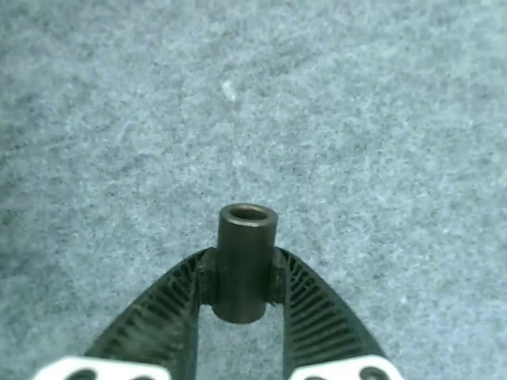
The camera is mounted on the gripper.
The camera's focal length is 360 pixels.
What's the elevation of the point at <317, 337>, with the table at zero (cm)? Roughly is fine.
6
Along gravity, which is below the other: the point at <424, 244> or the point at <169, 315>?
point at <424, 244>
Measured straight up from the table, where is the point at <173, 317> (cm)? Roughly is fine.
6
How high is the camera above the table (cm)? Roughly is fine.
15
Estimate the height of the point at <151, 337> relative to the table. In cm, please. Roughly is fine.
7
